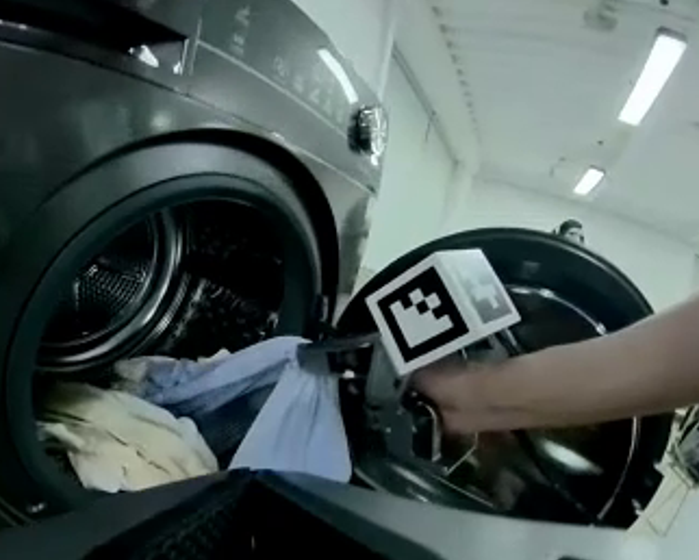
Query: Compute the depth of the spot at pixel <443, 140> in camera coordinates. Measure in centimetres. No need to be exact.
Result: 438 cm.
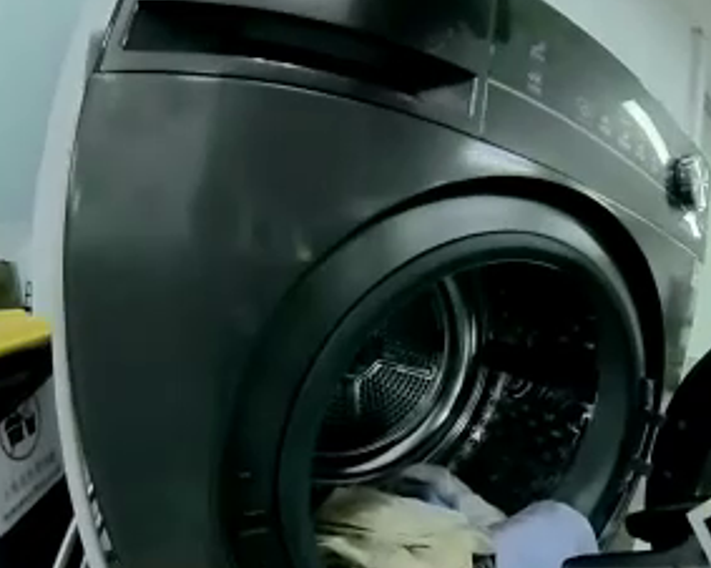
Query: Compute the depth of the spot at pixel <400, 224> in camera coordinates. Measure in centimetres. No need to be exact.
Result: 23 cm.
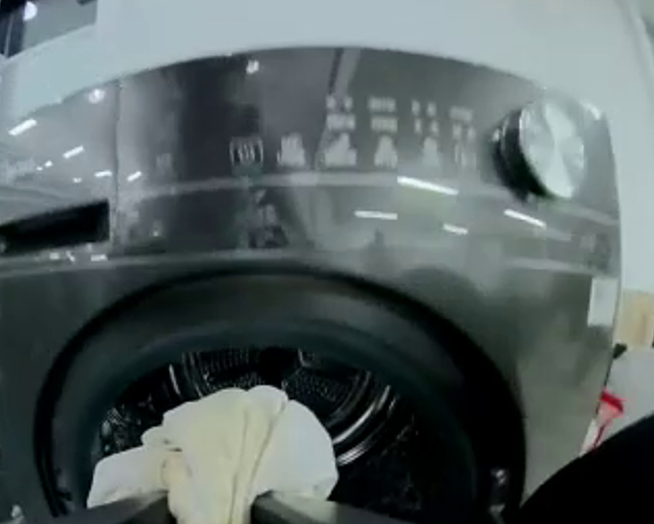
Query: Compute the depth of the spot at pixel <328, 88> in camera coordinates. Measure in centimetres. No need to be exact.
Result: 20 cm.
